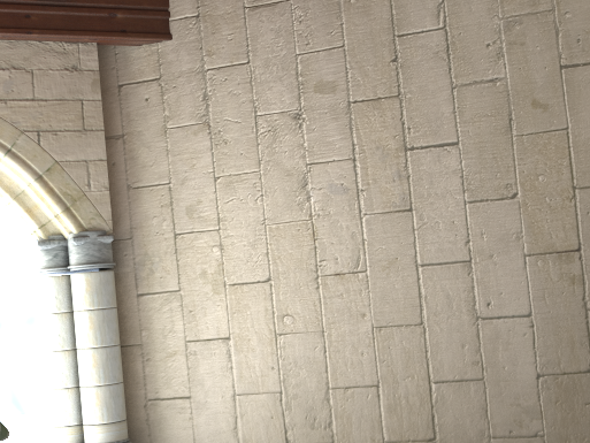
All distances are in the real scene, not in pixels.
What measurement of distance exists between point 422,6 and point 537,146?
1.08 m

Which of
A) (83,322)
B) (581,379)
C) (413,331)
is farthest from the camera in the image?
(83,322)

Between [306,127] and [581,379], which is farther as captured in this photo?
[306,127]

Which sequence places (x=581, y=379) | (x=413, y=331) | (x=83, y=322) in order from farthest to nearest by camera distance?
1. (x=83, y=322)
2. (x=413, y=331)
3. (x=581, y=379)

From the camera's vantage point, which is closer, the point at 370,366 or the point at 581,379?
the point at 581,379

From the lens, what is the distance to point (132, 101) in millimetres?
6668

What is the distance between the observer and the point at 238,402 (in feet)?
20.7

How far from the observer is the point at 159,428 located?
6.50m

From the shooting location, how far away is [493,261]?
225 inches

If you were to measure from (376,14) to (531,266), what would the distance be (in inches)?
68.9

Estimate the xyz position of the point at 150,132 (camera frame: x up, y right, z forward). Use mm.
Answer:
(558, -912, 6609)

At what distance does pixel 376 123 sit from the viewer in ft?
19.8

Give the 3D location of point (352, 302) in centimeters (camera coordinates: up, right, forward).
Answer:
(-48, 34, 604)

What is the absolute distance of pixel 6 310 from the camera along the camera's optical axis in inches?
313

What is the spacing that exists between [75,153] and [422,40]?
2.23 meters

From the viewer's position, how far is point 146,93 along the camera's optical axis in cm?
663

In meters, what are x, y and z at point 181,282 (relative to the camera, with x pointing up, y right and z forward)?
(-0.39, -0.71, 6.48)

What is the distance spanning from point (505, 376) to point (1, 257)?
4180 mm

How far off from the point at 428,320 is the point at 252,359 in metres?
1.15

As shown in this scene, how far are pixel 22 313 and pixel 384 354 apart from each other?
332 cm

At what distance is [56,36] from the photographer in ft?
20.7

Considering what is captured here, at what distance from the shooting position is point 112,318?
6.37 meters
